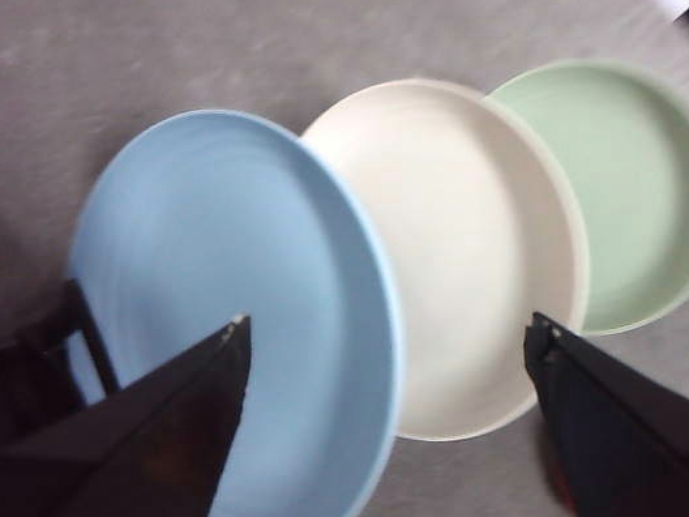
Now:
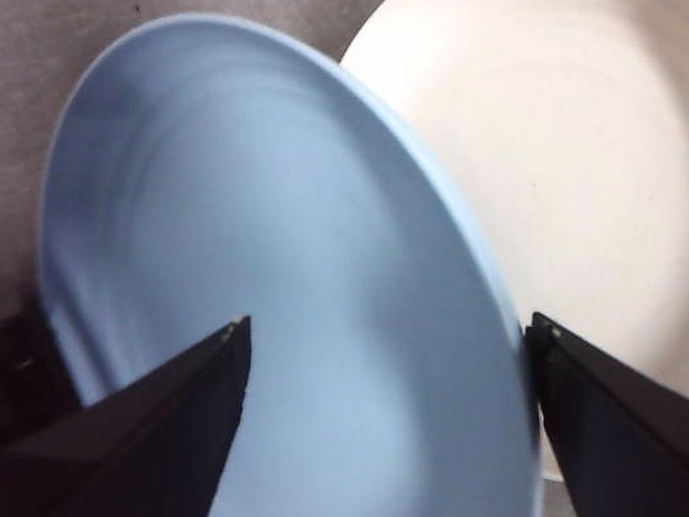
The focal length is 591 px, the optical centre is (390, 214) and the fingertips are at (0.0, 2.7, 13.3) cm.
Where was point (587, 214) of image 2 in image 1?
[452, 253]
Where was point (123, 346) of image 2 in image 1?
[122, 346]
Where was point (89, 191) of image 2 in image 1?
[116, 226]
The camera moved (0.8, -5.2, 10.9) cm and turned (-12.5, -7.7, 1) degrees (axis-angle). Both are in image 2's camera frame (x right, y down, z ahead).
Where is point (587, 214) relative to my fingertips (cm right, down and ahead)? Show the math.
In image 1: (452, 253)
Lens distortion: small
Without the rotation = (452, 253) rotated by (12.5, 7.7, -1) degrees = (535, 121)
Disparity in y = 121 - 214 = -93 px
Pixels from centre = 121 - 214 = -93 px
Depth = (focal length * move down - pixels from centre * move ahead) / disparity = (591 * (-5.2) - (-93) * 10.9) / (-93) = (-3073.2 - (-1013.7)) / (-93) = -2059.5 / (-93) = 22.1 cm
Right of the camera = (x - centre x) * depth / focal length = (587 - 390) * 22.1 / 591 = 7.4 cm
Down from the camera = (y - centre y) * depth / focal length = (214 - 214) * 22.1 / 591 = 0.0 cm
Offset = (right, down, depth) - fingertips = (7.4, 0.0, 22.1) - (0.0, 2.7, 13.3) = (7.4, -2.7, 8.8) cm
Between the fingers? no
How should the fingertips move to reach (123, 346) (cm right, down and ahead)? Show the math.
In image 1: (122, 346)
Lens distortion: small
Without the rotation = (122, 346) rotated by (12.5, 7.7, -1) degrees = (219, 215)
Disparity in y = 215 - 346 = -131 px
Pixels from centre = 215 - 214 = 1 px
Depth = (focal length * move down - pixels from centre * move ahead) / disparity = (591 * (-5.2) - 1 * 10.9) / (-131) = (-3073.2 - 10.9) / (-131) = -3084.1 / (-131) = 23.5 cm
Right of the camera = (x - centre x) * depth / focal length = (123 - 390) * 23.5 / 591 = -10.6 cm
Down from the camera = (y - centre y) * depth / focal length = (346 - 214) * 23.5 / 591 = 5.2 cm
Offset = (right, down, depth) - fingertips = (-10.6, 5.2, 23.5) - (0.0, 2.7, 13.3) = (-10.6, 2.5, 10.2) cm
Between the fingers? no
